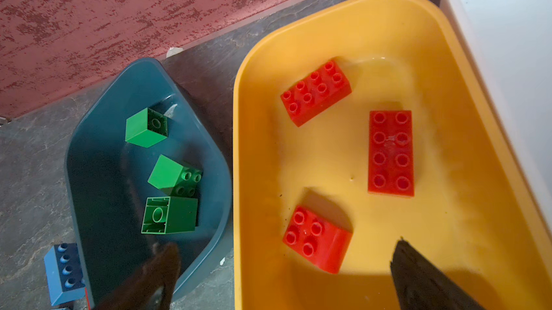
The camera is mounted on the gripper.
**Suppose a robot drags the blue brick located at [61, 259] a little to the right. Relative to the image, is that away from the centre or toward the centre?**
toward the centre

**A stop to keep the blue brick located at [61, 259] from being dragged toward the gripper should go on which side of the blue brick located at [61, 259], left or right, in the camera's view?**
right

